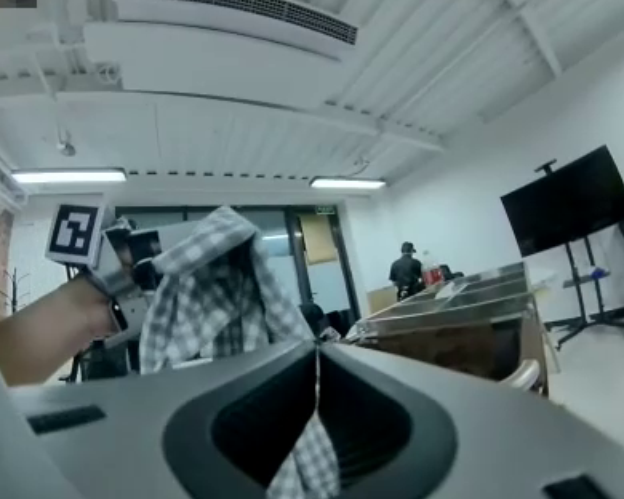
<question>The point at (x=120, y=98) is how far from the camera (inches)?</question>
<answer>51.9in.</answer>
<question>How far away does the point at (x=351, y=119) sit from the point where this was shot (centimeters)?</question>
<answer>224.8cm.</answer>
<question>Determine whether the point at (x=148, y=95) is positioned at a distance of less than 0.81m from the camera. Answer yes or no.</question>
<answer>No.</answer>
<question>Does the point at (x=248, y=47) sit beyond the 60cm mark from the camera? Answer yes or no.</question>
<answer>Yes.</answer>
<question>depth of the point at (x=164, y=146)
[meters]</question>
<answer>2.258m.</answer>
